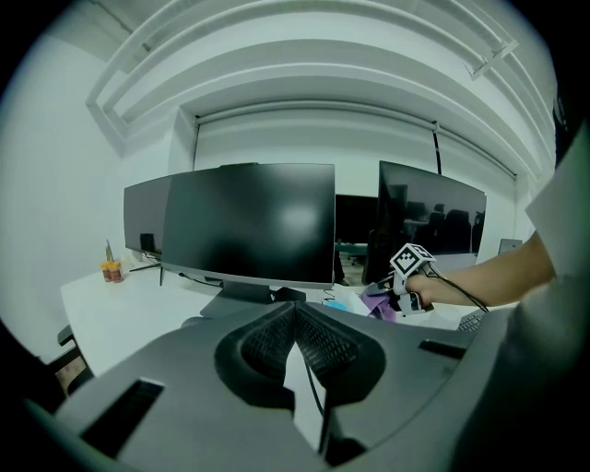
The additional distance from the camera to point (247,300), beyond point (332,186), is ninety-six millimetres.
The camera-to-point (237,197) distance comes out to three hundred sixty-five millimetres.
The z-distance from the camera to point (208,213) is three hundred seventy millimetres.
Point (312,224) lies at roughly three hundred fifty-one millimetres from the camera.
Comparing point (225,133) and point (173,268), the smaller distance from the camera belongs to point (173,268).
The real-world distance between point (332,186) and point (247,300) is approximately four hundred sixty-one millimetres.
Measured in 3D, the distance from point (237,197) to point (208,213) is one hundred one millimetres.
